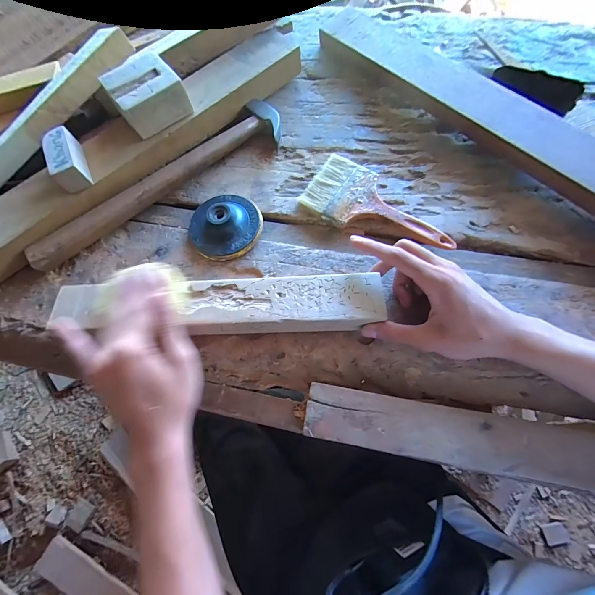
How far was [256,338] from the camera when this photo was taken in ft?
1.074

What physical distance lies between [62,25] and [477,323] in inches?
28.79

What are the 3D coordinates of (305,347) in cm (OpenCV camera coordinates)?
(0.8, 5.3, 32.4)

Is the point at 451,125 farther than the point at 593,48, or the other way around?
the point at 593,48

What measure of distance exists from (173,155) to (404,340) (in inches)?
14.96

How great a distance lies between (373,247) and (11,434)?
1271mm

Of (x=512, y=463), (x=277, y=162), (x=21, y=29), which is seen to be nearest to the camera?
(x=512, y=463)

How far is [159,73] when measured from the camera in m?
0.369

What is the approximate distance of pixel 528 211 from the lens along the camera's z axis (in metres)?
0.368

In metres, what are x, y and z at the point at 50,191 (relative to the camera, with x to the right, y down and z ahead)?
(-0.292, -0.125, 0.361)

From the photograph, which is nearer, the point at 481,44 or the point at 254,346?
the point at 254,346

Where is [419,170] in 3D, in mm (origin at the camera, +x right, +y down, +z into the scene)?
(160, -168, 403)

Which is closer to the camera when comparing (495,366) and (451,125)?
(495,366)

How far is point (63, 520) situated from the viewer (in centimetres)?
88.9

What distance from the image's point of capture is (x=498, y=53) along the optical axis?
1.457 feet

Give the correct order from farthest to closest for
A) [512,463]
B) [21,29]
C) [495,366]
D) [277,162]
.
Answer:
[21,29], [277,162], [495,366], [512,463]

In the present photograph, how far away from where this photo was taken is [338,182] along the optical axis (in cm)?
38.8

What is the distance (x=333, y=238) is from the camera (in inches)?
14.88

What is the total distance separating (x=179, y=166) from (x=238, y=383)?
11.36 inches

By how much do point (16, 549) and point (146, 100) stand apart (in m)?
1.260

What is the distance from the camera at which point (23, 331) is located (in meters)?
0.350

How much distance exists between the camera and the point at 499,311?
0.270 meters

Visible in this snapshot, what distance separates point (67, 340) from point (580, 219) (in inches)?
22.39
